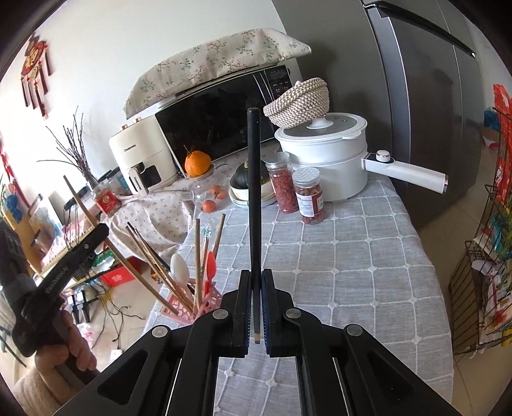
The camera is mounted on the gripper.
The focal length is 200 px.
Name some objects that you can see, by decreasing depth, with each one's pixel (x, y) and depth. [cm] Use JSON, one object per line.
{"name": "glass jar", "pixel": [104, 198], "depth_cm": 65.5}
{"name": "glass jar", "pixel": [210, 191], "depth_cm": 61.5}
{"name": "white air fryer", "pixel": [141, 151], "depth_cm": 59.1}
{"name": "black microwave oven", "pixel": [210, 118], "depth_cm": 54.3}
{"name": "orange pumpkin", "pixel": [197, 163], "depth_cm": 51.6}
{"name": "glass jar", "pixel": [277, 164], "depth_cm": 41.3}
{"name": "glass jar", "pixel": [308, 190], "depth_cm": 39.0}
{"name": "white electric pot", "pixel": [335, 144], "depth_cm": 35.4}
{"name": "woven basket", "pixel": [308, 100], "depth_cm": 35.3}
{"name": "wooden chopstick", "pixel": [173, 287], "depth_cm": 28.6}
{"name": "white plastic spoon", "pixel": [180, 272], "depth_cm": 28.0}
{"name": "pink plastic basket", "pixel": [212, 301], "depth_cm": 27.8}
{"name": "wooden chopstick", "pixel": [198, 294], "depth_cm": 25.5}
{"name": "red plastic spoon", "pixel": [211, 266], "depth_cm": 23.8}

